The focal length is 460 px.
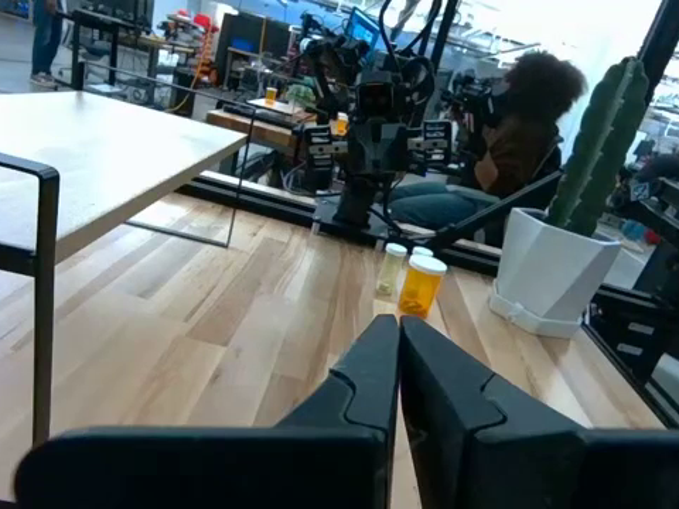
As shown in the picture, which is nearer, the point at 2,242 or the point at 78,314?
the point at 2,242

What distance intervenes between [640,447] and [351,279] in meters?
0.575

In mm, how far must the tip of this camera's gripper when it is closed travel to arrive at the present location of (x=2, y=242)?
168

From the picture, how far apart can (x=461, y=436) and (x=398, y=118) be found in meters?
0.590

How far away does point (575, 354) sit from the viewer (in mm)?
561

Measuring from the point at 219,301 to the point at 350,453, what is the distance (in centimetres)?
45.9

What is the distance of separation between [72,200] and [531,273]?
50.9 cm

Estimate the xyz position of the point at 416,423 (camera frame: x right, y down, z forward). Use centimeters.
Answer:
(1.4, 3.1, 8.4)

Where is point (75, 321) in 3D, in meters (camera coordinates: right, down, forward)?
(-0.219, 0.056, 0.391)

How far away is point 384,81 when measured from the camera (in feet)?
1.946

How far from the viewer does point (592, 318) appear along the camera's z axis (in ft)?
2.510

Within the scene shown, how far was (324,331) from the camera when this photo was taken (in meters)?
0.470

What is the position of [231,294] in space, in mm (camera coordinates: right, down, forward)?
(-114, 43, 493)

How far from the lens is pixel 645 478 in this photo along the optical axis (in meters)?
0.034

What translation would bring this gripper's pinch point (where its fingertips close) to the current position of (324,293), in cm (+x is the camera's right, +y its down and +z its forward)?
(-3.3, 2.7, 44.1)

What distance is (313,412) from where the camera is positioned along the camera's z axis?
0.205ft

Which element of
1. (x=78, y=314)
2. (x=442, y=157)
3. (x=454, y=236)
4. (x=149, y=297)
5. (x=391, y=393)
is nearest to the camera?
(x=391, y=393)

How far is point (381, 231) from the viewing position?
0.751 meters

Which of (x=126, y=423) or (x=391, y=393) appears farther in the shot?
(x=126, y=423)

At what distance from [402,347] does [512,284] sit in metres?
0.552

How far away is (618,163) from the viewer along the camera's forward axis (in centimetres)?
55.1

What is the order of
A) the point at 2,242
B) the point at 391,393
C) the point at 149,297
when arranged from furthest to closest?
the point at 149,297 → the point at 2,242 → the point at 391,393

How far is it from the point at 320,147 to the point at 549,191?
1.210ft

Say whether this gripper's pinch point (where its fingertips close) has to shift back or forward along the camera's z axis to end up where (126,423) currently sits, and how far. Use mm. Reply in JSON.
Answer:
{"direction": "forward", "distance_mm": 203}

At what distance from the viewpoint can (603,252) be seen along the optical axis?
1.764 feet

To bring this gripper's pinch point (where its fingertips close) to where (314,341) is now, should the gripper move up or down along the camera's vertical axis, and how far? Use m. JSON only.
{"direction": "down", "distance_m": 0.065}

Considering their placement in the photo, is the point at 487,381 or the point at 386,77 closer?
the point at 487,381
